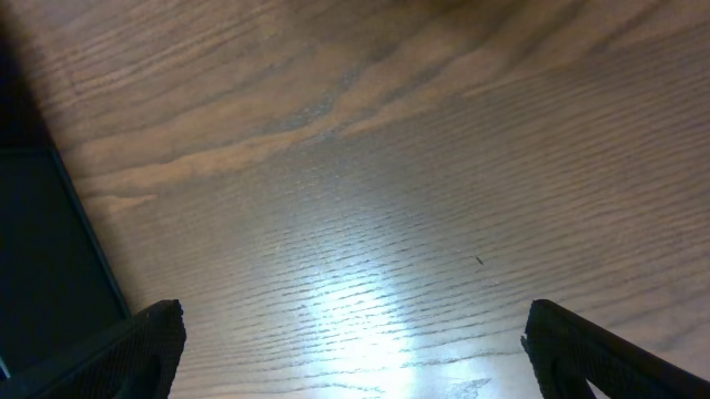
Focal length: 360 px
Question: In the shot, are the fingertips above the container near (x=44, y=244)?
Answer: no

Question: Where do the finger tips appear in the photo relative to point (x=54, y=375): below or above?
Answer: above

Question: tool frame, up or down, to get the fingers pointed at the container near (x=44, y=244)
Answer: down

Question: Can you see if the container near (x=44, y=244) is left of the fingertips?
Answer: yes

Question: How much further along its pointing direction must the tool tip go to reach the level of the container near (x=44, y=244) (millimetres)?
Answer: 124 mm

